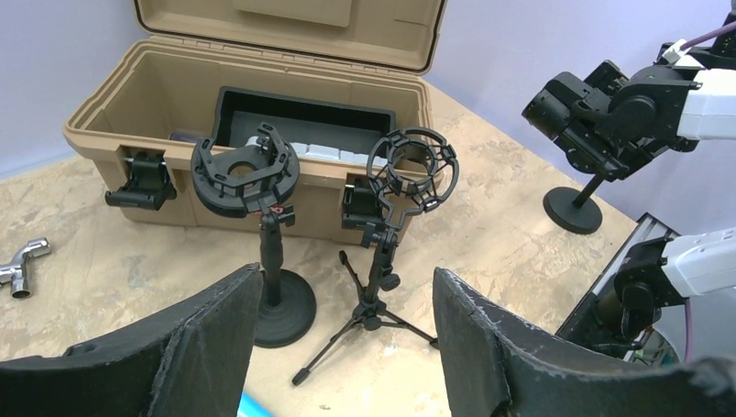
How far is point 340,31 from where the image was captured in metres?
0.61

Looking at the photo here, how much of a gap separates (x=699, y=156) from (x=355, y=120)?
59.0 cm

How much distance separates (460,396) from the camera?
0.342 ft

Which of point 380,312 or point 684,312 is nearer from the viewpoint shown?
point 380,312

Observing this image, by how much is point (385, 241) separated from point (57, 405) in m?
0.34

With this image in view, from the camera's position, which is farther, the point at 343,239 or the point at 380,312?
the point at 343,239

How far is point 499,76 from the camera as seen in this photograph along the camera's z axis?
877mm

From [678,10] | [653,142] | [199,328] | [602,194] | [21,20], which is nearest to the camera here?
[199,328]

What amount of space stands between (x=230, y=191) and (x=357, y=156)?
199 millimetres

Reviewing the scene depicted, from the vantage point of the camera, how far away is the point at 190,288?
1.711ft

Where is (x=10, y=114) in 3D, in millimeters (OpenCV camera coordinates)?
(-522, -138, 571)

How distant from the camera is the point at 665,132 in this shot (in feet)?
1.31

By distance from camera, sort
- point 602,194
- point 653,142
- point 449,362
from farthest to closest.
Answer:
point 602,194, point 653,142, point 449,362

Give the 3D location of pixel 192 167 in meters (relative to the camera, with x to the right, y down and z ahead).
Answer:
(-0.167, -0.039, 0.375)

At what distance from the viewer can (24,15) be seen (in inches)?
20.14

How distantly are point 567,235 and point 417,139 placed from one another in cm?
44.5

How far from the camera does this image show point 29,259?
0.51 m

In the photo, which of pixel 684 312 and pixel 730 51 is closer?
pixel 730 51

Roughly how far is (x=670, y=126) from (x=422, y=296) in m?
0.36

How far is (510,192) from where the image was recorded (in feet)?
2.47

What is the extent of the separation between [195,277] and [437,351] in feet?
1.12

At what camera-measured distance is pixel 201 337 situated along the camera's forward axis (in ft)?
0.30

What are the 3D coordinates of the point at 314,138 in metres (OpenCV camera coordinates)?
(-0.089, -0.116, 0.656)
